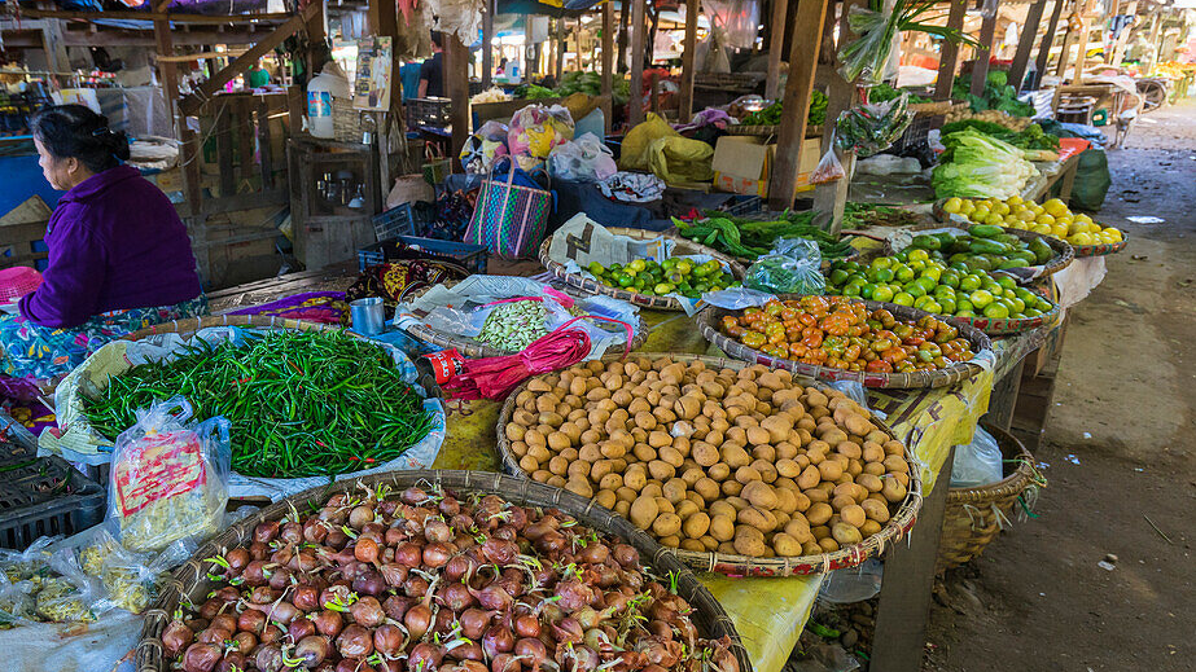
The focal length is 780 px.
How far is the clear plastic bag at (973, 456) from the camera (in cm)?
395.5
